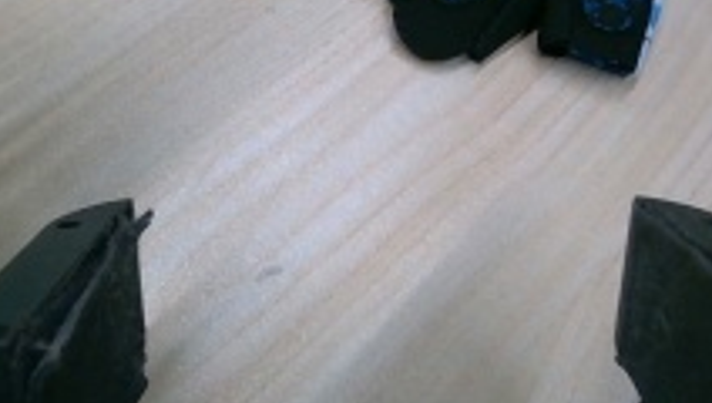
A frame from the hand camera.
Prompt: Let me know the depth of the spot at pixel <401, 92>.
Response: Approx. 14.3cm.

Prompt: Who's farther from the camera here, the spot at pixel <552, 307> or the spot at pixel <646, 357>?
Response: The spot at pixel <552, 307>.

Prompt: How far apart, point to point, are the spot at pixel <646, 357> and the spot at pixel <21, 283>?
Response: Approx. 7.2cm.

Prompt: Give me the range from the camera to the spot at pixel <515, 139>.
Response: Approx. 14.1cm.

